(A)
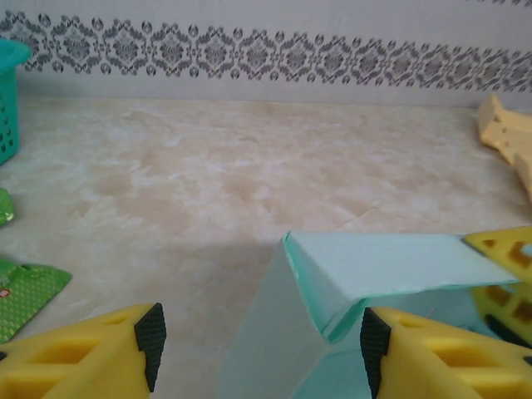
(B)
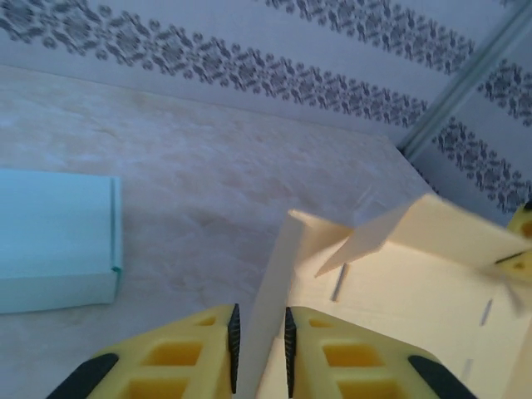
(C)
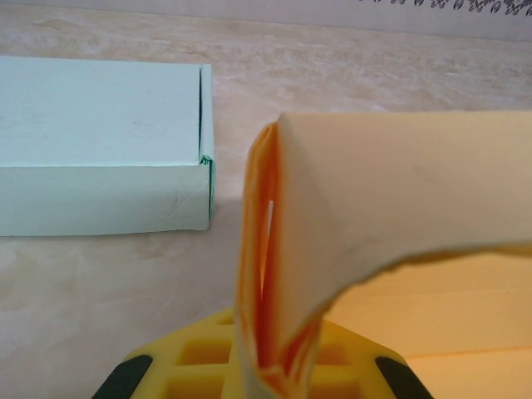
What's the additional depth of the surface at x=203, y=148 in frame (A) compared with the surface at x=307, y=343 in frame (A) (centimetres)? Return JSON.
{"result_cm": 30.3}

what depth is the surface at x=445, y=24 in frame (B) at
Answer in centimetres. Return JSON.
{"result_cm": 57.2}

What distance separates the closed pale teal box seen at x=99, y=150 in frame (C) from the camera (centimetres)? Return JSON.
{"result_cm": 13.8}

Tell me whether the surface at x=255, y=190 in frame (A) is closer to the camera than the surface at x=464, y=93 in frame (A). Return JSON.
{"result": true}

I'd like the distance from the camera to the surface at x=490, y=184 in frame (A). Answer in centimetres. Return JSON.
{"result_cm": 42.0}

